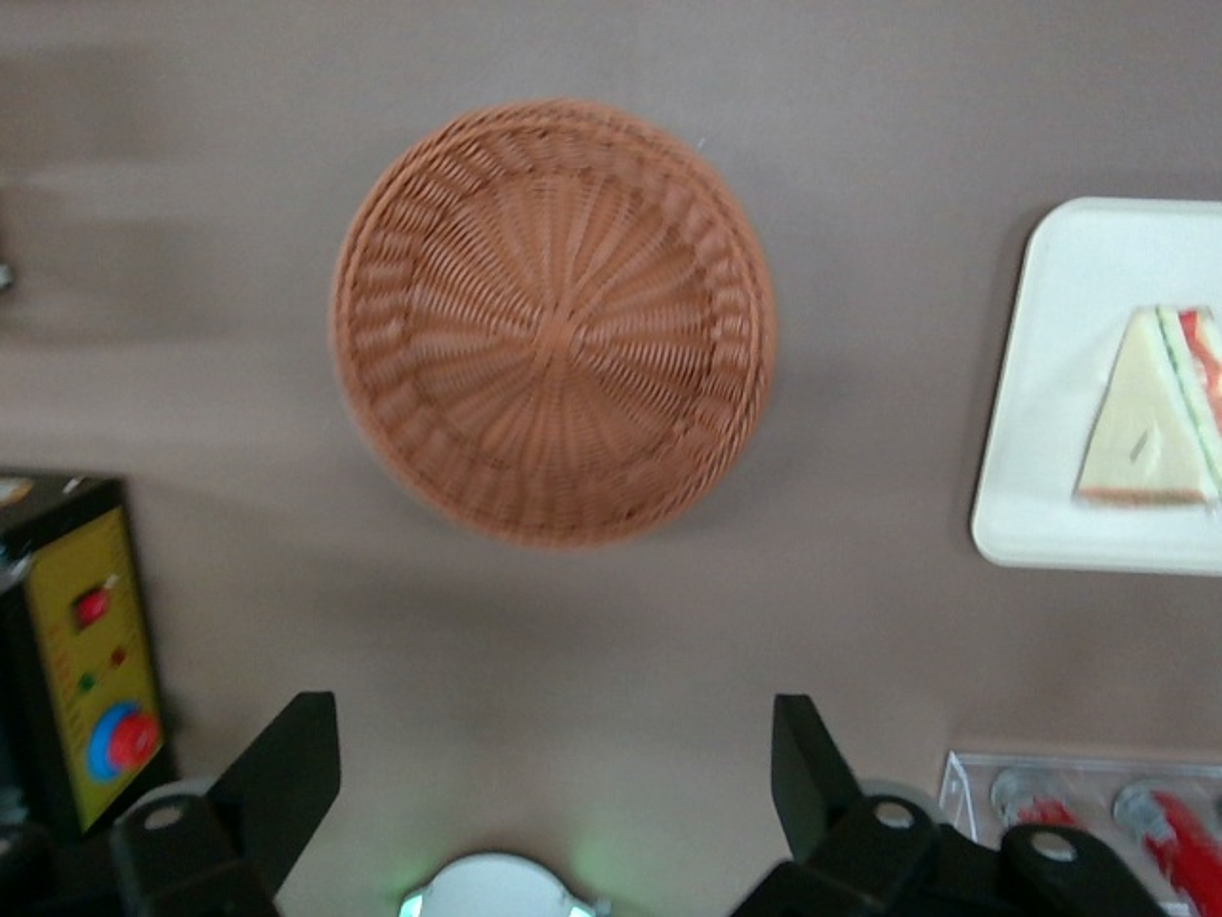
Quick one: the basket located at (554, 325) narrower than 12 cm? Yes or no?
no
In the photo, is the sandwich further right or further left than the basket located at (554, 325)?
right
